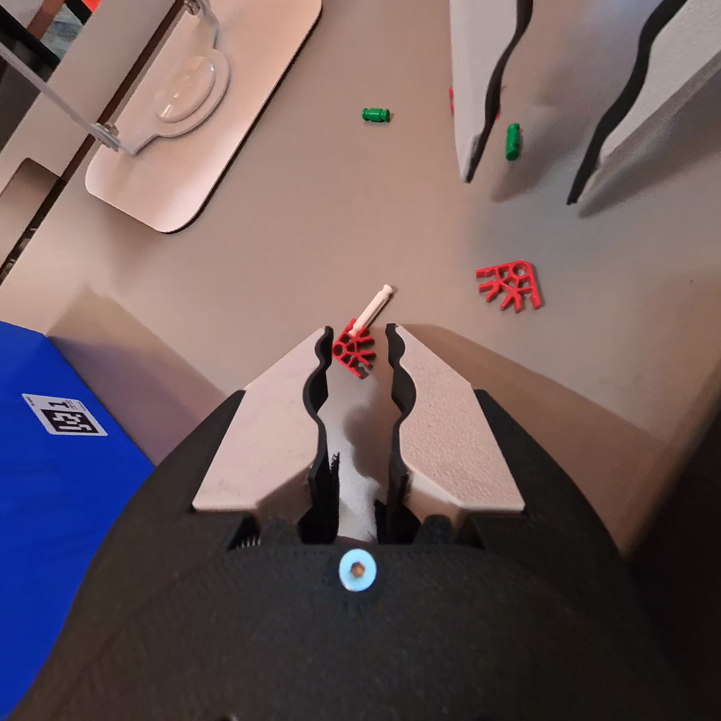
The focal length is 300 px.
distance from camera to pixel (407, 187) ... 18 cm
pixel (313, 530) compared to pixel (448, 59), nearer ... pixel (313, 530)
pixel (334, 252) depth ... 18 cm
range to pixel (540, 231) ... 15 cm
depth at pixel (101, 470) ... 16 cm
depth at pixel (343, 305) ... 17 cm
